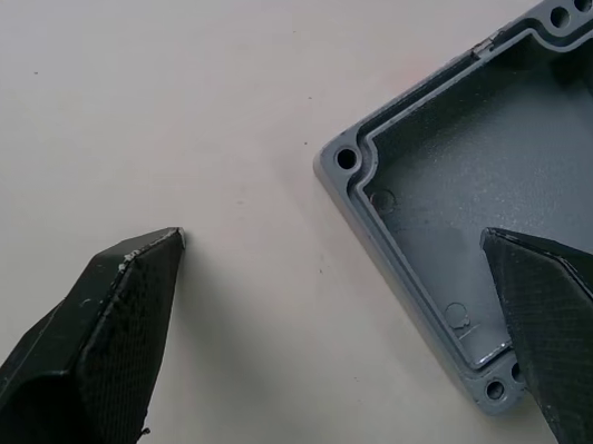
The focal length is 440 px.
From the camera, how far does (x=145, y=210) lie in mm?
103

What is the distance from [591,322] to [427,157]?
0.05m

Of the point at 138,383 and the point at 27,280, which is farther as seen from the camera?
the point at 27,280

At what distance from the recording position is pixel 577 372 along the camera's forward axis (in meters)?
0.07

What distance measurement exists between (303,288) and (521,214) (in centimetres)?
5.6

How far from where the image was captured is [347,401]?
4.15 inches

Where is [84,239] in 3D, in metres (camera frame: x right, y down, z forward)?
(-0.050, 0.004, 0.102)

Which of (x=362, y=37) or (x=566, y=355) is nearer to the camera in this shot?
(x=566, y=355)

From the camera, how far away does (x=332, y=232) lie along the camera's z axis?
0.11 meters

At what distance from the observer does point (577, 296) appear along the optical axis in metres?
0.07

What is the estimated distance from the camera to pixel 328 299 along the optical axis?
10.5 cm

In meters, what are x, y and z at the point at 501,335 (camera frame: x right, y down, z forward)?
(0.045, 0.025, 0.097)

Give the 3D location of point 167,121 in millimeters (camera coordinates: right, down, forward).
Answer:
(-31, -24, 104)

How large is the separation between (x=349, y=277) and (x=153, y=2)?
0.08m

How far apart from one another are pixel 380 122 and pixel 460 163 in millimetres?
29

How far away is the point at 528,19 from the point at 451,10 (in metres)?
0.02

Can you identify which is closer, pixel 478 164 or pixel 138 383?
pixel 138 383

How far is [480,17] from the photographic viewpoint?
10.8 centimetres

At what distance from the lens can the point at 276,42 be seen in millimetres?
107

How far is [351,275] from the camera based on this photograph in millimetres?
106

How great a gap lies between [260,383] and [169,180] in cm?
5.2
